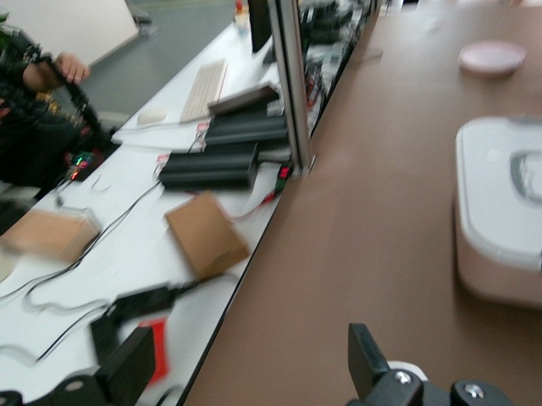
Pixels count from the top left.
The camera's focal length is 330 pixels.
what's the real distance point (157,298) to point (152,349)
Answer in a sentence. The estimated distance from point (152,349) to point (157,298) is 48.1cm.
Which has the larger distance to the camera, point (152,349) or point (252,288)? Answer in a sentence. Of point (152,349) and point (252,288), the one sitting further away is point (252,288).
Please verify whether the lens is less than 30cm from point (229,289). nope
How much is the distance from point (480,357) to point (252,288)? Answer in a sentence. Between point (480,357) and point (252,288), the distance is 38.5cm.
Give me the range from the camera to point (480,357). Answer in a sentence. The camera sees point (480,357) at a depth of 48.5cm.
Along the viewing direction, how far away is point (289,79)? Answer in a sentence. The range from the camera to point (289,79) is 64.0cm.
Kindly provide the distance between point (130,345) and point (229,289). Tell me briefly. Straight-line distance, point (130,345) to point (229,289): 49.6cm.
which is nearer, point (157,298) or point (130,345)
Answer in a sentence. Comparing point (157,298) with point (130,345), the nearer to the camera is point (130,345).
